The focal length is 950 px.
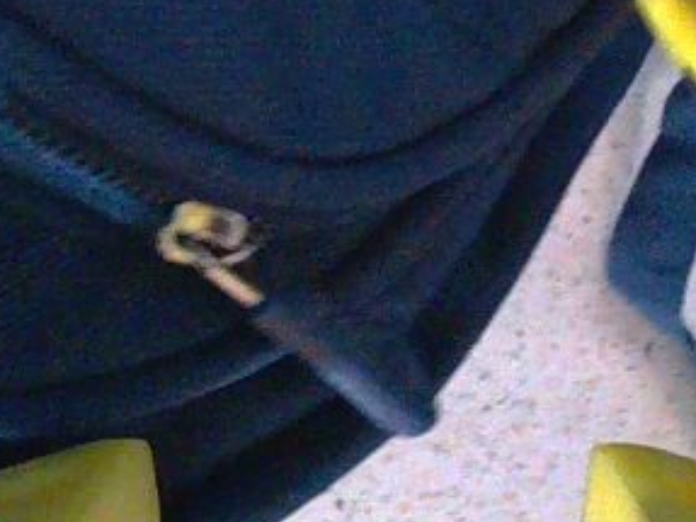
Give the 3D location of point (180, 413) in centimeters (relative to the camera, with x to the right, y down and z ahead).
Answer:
(-1.8, 1.6, 10.3)

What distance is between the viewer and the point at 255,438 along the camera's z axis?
0.365 ft

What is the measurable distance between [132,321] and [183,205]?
0.048ft

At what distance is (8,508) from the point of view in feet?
0.26

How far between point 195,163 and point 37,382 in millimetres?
26

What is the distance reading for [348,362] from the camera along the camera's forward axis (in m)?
0.10

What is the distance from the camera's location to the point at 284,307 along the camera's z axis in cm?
9.5

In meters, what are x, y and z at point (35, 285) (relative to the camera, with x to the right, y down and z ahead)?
(-0.028, 0.002, 0.086)

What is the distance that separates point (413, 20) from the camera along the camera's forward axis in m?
0.10

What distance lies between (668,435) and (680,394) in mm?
13

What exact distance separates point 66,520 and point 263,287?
2.8 cm

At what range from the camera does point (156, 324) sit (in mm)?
94

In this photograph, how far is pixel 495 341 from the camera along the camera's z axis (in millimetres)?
235

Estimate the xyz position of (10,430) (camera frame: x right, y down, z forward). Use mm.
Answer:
(-31, 15, 90)

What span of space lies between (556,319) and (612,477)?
0.17 m

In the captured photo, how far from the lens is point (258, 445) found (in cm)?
11.2

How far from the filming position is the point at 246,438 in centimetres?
11.0
